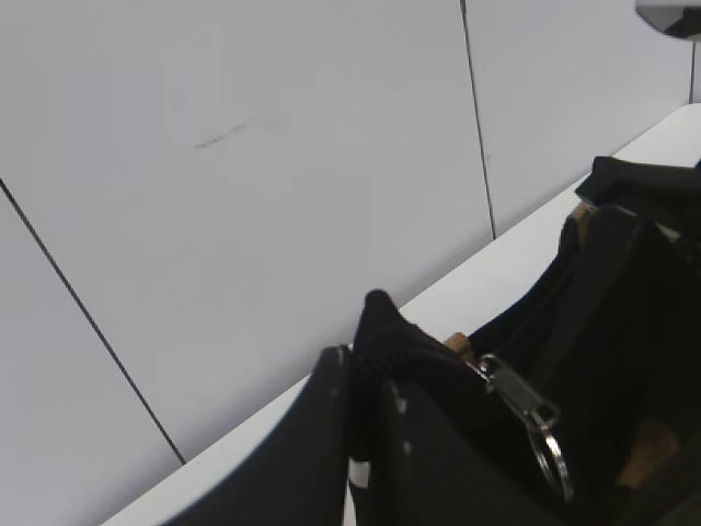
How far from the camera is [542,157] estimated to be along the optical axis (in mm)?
675

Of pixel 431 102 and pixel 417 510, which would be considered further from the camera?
pixel 431 102

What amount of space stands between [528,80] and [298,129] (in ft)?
0.98

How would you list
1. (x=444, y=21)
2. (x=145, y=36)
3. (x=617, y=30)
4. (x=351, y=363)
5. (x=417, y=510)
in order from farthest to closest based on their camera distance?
(x=617, y=30) > (x=444, y=21) > (x=145, y=36) > (x=351, y=363) > (x=417, y=510)

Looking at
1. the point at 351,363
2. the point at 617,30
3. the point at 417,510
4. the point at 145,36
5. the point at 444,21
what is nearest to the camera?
the point at 417,510

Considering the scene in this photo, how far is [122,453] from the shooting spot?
1.516 feet

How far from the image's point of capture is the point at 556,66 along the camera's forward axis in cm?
63.5

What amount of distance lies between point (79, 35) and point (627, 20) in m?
0.63

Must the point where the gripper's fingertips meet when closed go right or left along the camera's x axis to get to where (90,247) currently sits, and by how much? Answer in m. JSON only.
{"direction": "left", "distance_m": 0.195}

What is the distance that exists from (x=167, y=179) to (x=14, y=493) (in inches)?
10.65

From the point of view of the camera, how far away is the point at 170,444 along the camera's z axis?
49.0cm

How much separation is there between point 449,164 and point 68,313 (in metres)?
0.39

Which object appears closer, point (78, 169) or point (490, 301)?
point (78, 169)

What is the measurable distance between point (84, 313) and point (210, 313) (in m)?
0.10

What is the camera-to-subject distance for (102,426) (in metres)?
0.44

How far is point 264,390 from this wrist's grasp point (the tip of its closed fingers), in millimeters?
435

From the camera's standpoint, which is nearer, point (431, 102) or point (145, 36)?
point (145, 36)

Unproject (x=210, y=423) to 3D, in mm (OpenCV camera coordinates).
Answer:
(-131, 167, 508)

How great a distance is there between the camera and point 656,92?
77.3cm

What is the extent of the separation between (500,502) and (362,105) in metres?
0.46

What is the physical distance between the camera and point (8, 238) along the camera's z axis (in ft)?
1.21

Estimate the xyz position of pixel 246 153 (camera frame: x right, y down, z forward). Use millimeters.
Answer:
(-86, -76, 449)

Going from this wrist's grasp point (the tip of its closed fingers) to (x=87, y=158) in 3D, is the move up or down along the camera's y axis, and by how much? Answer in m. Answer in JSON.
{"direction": "up", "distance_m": 0.096}

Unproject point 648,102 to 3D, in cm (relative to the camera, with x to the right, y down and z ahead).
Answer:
(42.2, -20.1, 76.9)

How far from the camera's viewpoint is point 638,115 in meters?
0.76

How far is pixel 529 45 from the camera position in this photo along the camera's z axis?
599 mm

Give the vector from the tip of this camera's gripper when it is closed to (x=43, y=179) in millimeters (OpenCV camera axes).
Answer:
(-213, -80, 252)
